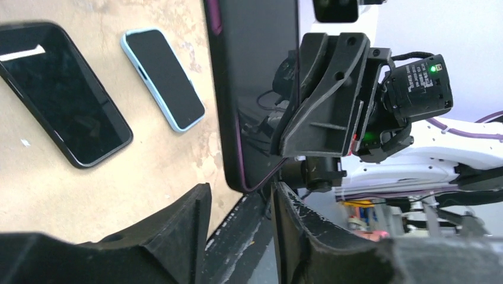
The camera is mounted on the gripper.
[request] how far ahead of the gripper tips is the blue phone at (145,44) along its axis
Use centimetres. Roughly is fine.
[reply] 26cm
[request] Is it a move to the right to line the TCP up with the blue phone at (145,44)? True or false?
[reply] false
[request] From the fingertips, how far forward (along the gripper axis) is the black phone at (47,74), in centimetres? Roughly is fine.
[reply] 14cm
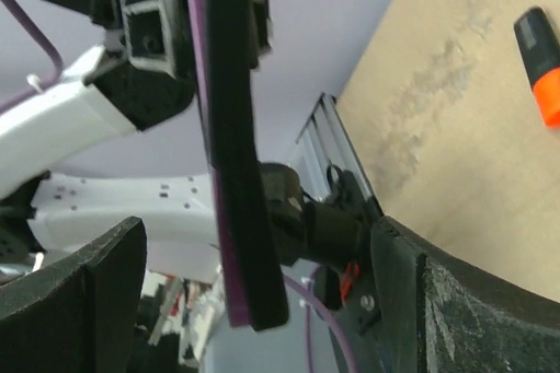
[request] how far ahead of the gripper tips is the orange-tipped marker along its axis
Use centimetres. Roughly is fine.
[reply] 16cm
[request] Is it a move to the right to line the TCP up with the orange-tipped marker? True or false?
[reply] true
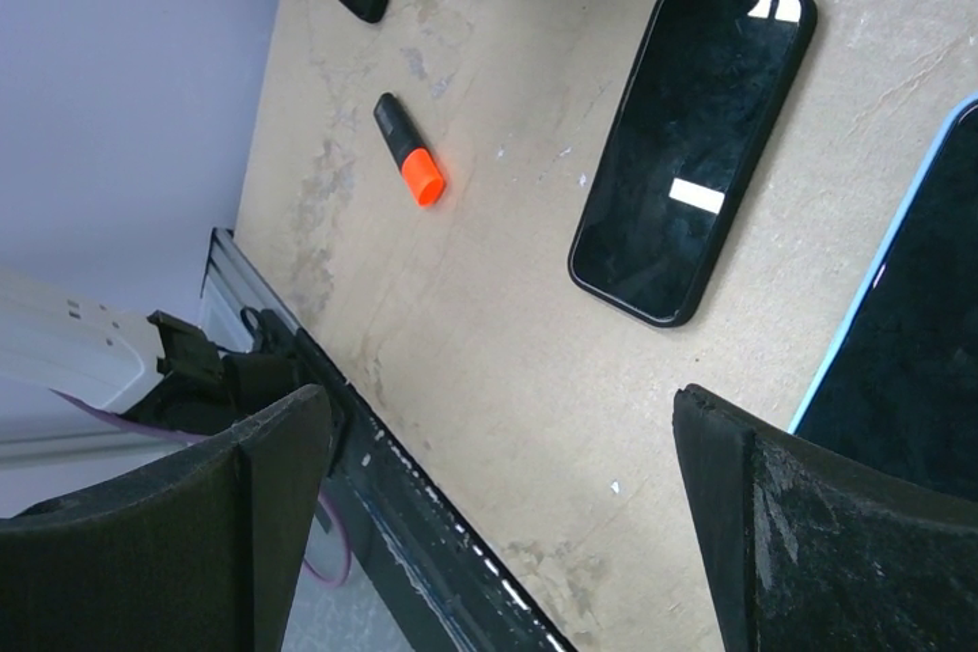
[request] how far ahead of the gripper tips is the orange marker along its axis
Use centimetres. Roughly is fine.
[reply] 25cm
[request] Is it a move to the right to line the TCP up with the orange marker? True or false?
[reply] false
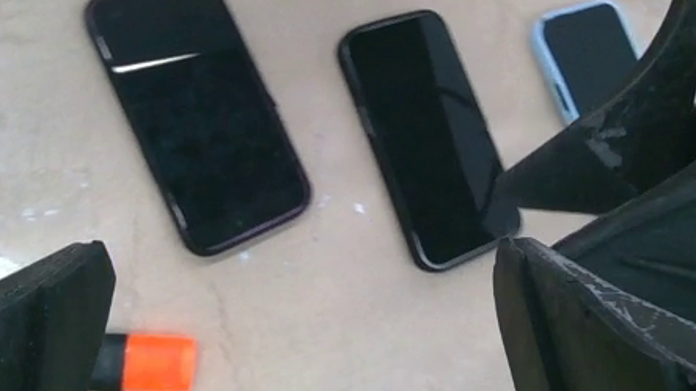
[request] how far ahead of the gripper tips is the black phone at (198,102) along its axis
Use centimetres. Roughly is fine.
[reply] 18cm
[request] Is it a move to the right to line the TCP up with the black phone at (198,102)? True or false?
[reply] false
